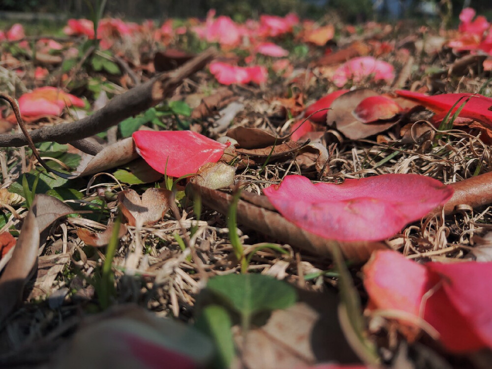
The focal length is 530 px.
Comparing the green leaf at x=252, y=293 and the curled dry leaf at x=282, y=226, the more distant object is the curled dry leaf.
The longest visible dimension of the fallen camellia petal at x=357, y=203 is 5.0 cm.
